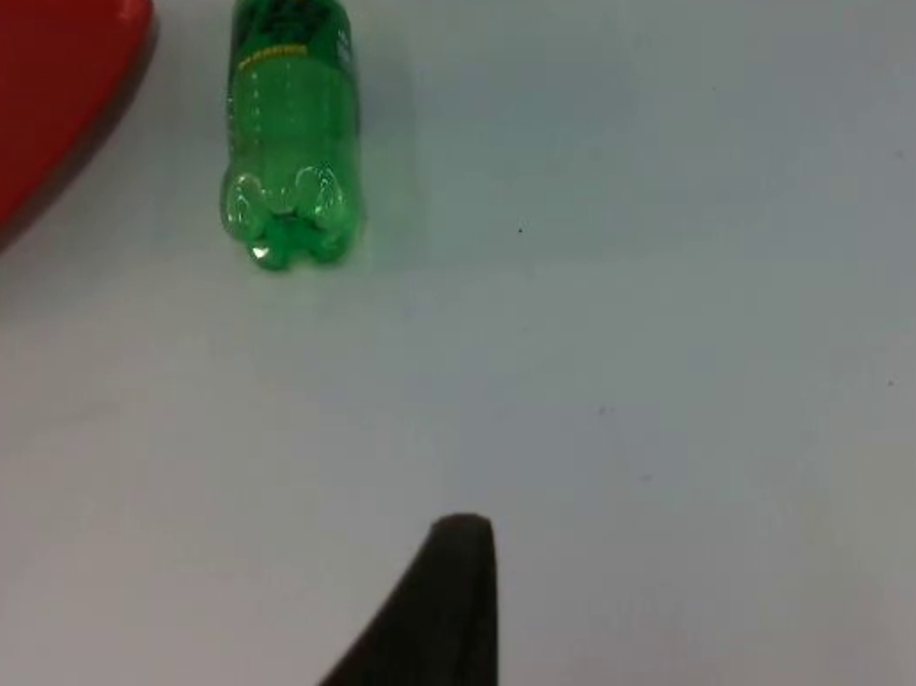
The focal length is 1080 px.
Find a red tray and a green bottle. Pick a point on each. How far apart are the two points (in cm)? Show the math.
Red tray: at (59, 39), depth ≈ 63.4 cm
Green bottle: at (291, 202), depth ≈ 48.8 cm
Gap in the image plane ≈ 19.9 cm
Depth gap = 63.4 - 48.8 = 14.6 cm
Straight-line distance = √(gap in the image plane² + depth gap²) = √(19.9² + 14.6²) = 24.7 cm
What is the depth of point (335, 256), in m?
0.517
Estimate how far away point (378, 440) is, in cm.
45.3
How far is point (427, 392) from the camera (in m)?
0.467
